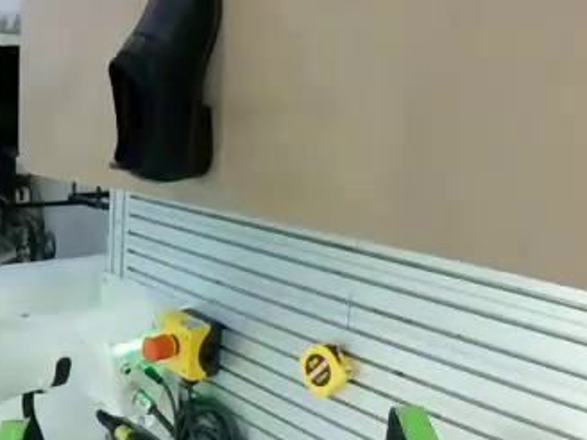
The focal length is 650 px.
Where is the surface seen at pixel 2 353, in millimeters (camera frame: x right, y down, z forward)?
(-388, 179, 803)

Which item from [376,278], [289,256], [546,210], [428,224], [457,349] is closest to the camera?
[546,210]

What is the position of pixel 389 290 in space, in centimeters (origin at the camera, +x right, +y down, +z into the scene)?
(10.4, 7.5, 69.8)

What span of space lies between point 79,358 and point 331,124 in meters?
0.552

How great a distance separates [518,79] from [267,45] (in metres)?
0.256

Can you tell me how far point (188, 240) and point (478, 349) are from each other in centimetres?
46.9

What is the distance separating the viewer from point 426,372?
0.668m

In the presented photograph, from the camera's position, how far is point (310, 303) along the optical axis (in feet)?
2.557

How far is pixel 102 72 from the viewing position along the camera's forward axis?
0.811 metres

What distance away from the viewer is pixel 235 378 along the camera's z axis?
0.880 meters

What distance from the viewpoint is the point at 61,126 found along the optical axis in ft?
2.953

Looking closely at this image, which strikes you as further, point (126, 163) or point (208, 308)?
point (208, 308)

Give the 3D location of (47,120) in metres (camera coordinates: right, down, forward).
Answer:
(-0.368, -0.153, 0.929)

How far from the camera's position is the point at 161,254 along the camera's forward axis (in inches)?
38.48

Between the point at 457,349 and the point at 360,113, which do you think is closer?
the point at 360,113

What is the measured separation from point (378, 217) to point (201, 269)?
0.438m

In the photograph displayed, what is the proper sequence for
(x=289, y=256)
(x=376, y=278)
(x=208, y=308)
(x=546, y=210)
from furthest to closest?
(x=208, y=308) > (x=289, y=256) > (x=376, y=278) > (x=546, y=210)

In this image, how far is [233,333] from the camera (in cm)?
87.8

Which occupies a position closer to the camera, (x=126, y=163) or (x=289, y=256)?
(x=126, y=163)

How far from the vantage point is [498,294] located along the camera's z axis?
0.604 metres

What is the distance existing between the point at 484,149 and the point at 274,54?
9.09 inches

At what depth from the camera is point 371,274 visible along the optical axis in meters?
0.714

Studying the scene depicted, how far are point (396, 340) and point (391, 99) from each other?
0.955 feet
